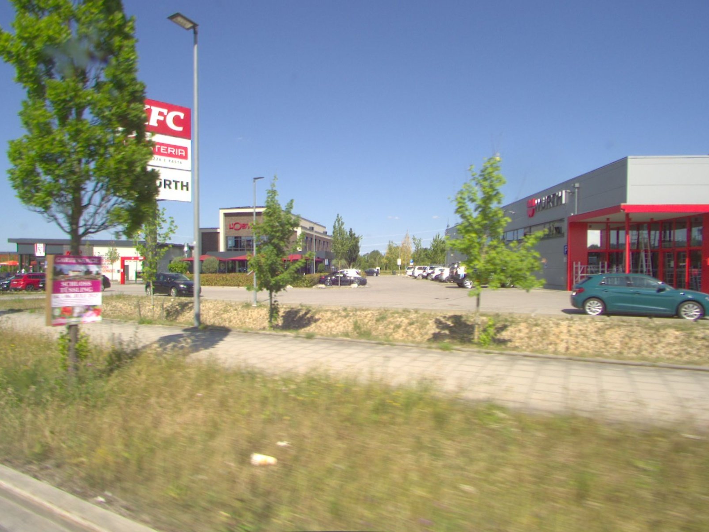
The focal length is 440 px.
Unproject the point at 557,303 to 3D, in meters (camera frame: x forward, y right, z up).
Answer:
(20.01, 9.09, -1.62)

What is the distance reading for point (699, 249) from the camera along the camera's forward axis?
75.8 feet

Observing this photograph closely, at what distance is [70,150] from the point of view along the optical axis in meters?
4.88

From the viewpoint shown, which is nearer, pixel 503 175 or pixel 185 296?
pixel 503 175

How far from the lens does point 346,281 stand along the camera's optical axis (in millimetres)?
38032

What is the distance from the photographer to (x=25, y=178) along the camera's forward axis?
490 cm

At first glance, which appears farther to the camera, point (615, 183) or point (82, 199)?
point (615, 183)

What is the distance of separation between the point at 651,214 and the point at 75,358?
83.9 feet

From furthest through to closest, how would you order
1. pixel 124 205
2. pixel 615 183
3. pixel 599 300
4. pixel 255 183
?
pixel 615 183, pixel 255 183, pixel 599 300, pixel 124 205

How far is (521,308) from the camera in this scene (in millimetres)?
17850

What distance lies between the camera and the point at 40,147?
15.6 feet

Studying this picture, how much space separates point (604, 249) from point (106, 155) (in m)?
33.3

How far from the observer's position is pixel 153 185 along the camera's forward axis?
6.01m

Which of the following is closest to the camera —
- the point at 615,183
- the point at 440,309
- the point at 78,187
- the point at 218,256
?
the point at 78,187

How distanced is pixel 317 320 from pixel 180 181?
38007 millimetres

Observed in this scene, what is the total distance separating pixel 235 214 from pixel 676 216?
48720mm

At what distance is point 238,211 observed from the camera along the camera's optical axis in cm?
5852

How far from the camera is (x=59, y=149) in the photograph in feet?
15.8

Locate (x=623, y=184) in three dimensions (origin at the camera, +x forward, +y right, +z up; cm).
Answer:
(2281, 1357, 396)

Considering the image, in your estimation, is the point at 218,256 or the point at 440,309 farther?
the point at 218,256

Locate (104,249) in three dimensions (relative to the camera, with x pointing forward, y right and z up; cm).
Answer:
(6581, -3886, 247)

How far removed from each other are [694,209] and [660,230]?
4.27 m

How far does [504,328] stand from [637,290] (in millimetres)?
4343
